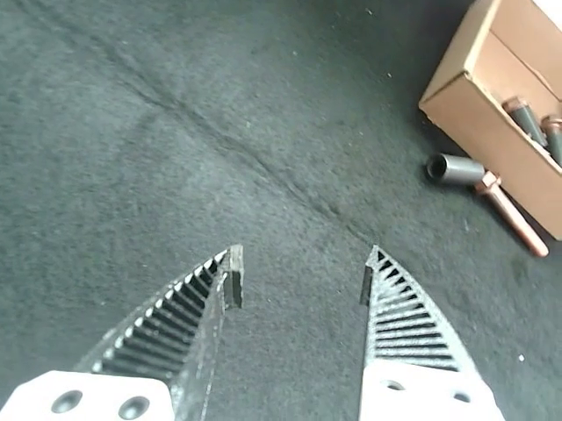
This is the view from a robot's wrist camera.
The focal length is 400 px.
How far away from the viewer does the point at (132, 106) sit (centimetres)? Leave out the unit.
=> 18.6
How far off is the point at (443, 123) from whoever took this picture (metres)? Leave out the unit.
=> 0.264
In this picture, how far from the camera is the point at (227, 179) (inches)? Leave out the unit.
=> 7.6
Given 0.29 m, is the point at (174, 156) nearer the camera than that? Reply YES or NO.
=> YES.
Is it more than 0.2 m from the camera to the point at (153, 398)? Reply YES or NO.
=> NO.
